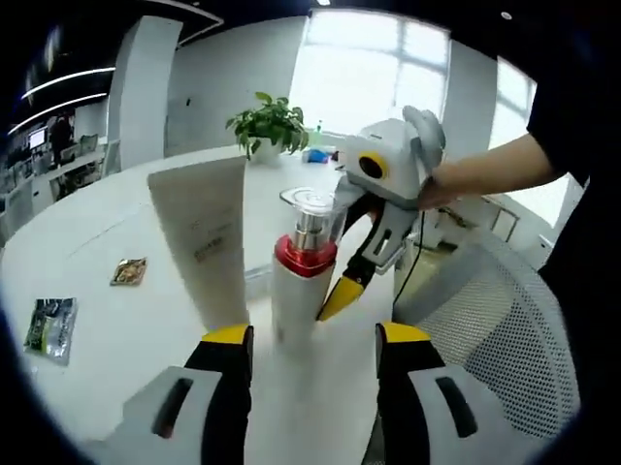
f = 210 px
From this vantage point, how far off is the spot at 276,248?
The estimated depth of the spot at 276,248 from the camera is 141mm.
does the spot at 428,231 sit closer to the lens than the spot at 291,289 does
no
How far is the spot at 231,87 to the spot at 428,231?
The spot at 231,87 and the spot at 428,231 are 3127mm apart.
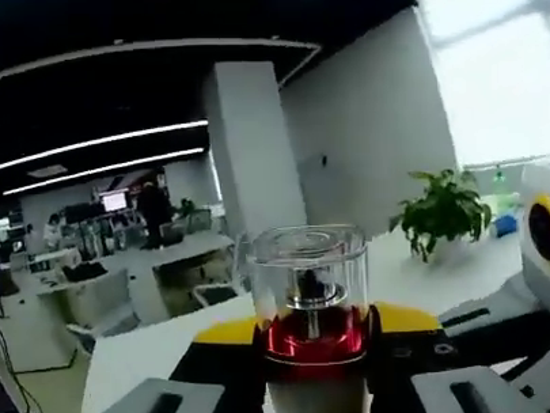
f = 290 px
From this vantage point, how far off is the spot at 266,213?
The estimated depth of the spot at 266,213 from the camera is 3195mm.
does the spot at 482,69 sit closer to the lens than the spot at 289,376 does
no
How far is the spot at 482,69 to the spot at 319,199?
The spot at 482,69 and the spot at 319,199 are 2793mm apart.
